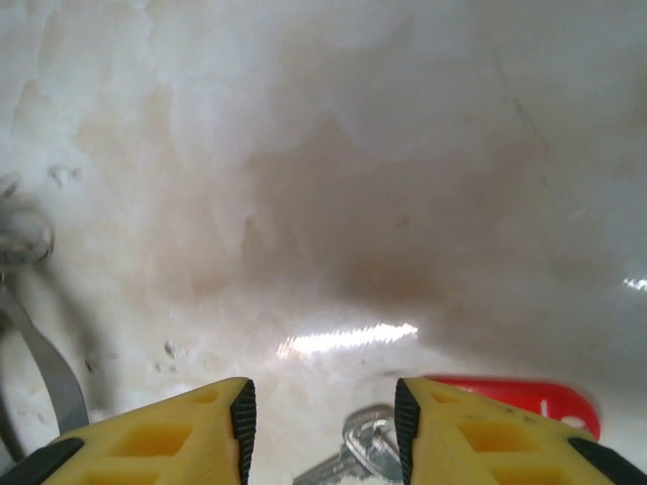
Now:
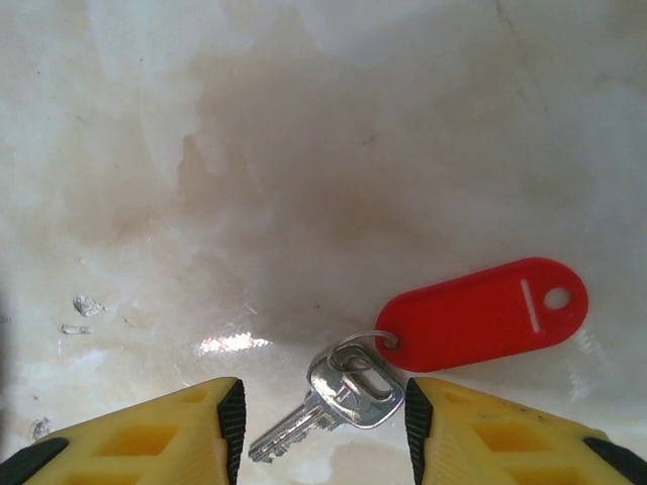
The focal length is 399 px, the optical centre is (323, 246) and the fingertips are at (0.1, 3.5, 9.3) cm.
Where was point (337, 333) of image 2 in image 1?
[378, 388]
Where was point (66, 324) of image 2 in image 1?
[159, 363]
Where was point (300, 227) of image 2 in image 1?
[345, 295]
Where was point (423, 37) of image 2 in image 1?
[447, 135]
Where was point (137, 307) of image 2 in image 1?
[214, 353]
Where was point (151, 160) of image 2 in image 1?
[220, 236]
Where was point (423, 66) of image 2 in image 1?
[448, 159]
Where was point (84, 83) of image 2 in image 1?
[167, 176]
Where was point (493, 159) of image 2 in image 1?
[520, 240]
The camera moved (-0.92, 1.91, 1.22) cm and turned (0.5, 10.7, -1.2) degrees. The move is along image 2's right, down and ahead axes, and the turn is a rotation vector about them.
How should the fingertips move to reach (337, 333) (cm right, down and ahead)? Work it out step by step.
In image 1: (378, 388)
Lens distortion: small
With the camera's turn undone = (378, 388) rotated by (-0.5, -10.7, 1.2) degrees = (300, 391)
Shift in y = 391 - 333 = 58 px
Pixels from centre = 391 - 246 = 145 px
Depth = (focal length * move down - pixels from centre * move ahead) / shift = (399 * 1.91 - 145 * 1.22) / 58 = (762.09 - 176.9) / 58 = 585.19 / 58 = 10.1 cm
Right of the camera = (x - centre x) * depth / focal length = (337 - 323) * 10.1 / 399 = 0.4 cm
Down from the camera = (y - centre y) * depth / focal length = (333 - 246) * 10.1 / 399 = 2.2 cm
Offset = (right, down, depth) - fingertips = (0.4, 2.2, 10.1) - (0.1, 3.5, 9.3) = (0.3, -1.3, 0.8) cm
Between the fingers? maybe
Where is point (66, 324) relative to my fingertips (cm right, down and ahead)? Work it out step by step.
In image 1: (159, 363)
Lens distortion: small
With the camera's turn undone = (159, 363) rotated by (-0.5, -10.7, 1.2) degrees = (60, 375)
Shift in y = 375 - 324 = 51 px
Pixels from centre = 375 - 246 = 129 px
Depth = (focal length * move down - pixels from centre * move ahead) / shift = (399 * 1.91 - 129 * 1.22) / 51 = (762.09 - 157.38) / 51 = 604.71 / 51 = 11.9 cm
Right of the camera: about -7.8 cm
Down from the camera: about 2.4 cm
Offset = (right, down, depth) - fingertips = (-7.8, 2.4, 11.9) - (0.1, 3.5, 9.3) = (-7.9, -1.1, 2.6) cm
Between the fingers? no
